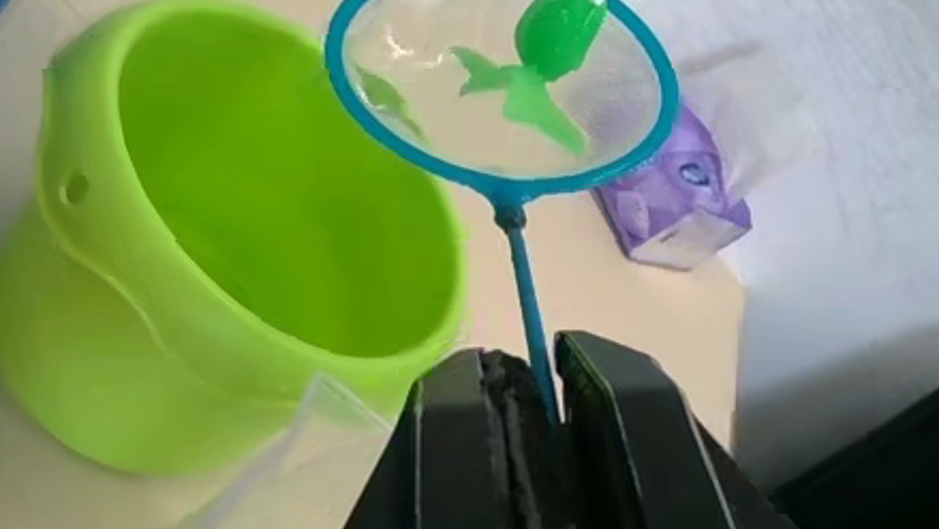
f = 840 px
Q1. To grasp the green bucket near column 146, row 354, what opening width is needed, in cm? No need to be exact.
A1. I'd put it at 11 cm.

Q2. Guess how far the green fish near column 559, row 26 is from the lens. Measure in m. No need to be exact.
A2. Roughly 0.18 m from the viewpoint.

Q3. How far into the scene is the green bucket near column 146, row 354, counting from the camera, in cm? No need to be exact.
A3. 20 cm from the camera.

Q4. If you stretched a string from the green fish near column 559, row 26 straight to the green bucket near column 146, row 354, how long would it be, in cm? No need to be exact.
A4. Just about 12 cm.

